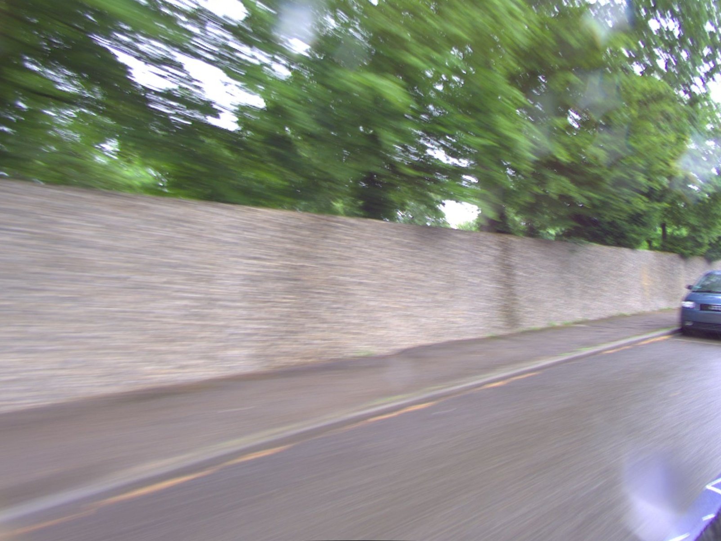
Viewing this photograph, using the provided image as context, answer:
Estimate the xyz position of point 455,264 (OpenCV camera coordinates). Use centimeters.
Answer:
(191, -12, 896)

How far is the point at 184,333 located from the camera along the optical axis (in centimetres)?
554

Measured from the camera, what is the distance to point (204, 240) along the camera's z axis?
5747mm

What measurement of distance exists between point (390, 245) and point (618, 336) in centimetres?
540

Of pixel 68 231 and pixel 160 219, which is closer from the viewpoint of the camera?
pixel 68 231

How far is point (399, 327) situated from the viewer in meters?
7.87

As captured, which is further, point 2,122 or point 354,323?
point 354,323

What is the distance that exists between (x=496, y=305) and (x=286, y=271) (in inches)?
209

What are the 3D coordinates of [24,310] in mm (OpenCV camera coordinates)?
(-3379, 386, 4505)

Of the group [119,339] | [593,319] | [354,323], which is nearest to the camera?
[119,339]

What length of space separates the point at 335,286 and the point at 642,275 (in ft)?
43.6

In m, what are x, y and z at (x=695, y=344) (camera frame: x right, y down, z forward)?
(6.73, 1.43, 9.00)

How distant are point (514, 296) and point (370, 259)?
14.4 ft

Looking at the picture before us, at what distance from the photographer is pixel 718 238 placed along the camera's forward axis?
18844 mm

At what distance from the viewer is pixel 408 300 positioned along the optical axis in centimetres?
808

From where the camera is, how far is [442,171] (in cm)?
873

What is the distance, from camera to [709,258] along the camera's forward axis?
20983 millimetres

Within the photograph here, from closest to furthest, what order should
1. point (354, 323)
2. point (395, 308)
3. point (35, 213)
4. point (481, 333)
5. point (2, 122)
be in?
point (35, 213), point (2, 122), point (354, 323), point (395, 308), point (481, 333)

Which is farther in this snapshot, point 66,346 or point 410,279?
point 410,279

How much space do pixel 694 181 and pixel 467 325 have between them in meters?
14.4

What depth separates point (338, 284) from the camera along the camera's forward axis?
23.2ft

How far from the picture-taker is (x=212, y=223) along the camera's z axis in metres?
5.83

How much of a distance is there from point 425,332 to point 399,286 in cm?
102
